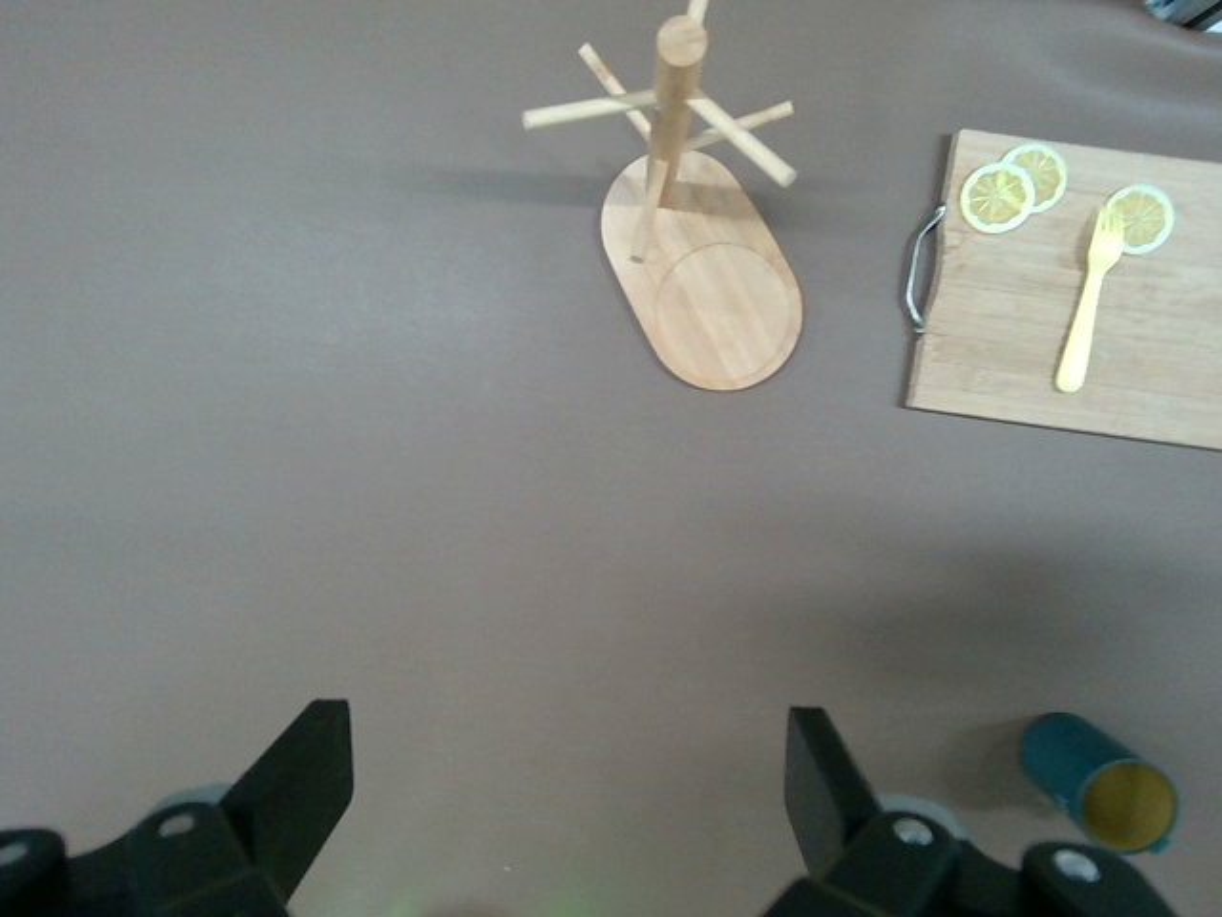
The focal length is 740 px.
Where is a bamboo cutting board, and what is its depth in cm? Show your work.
Pixel: (1003, 295)
Opposite edges: (1063, 429), (1102, 150)
Size in pixels = √((1102 - 1063)² + (429 - 150)²) = 282 px
True size ≈ 23.7 cm
Depth = focal length × true size / size in pixels = 740 × 23.7 / 282 = 62.2 cm
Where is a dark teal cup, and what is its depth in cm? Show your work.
Pixel: (1117, 797)
Opposite edges: (1073, 821), (1124, 746)
Size in pixels = √((1124 - 1073)² + (821 - 746)²) = 91 px
True size ≈ 7.5 cm
Depth = focal length × true size / size in pixels = 740 × 7.5 / 91 = 61.0 cm
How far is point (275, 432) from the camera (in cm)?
67.6
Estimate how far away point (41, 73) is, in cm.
64.7
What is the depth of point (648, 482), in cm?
67.5
